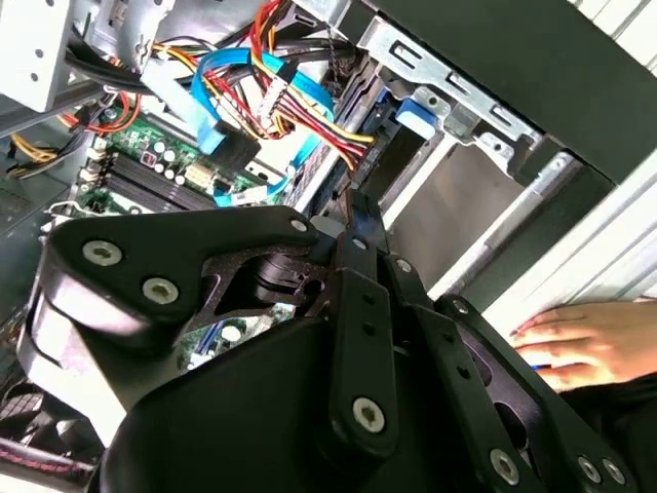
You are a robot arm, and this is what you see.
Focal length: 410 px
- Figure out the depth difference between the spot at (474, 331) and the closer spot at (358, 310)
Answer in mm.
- around 25mm
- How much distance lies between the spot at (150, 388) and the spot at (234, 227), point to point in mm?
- around 43mm
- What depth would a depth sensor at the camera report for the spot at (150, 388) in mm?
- around 67mm
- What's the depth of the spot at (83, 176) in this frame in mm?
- around 317mm
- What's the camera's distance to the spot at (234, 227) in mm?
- around 98mm
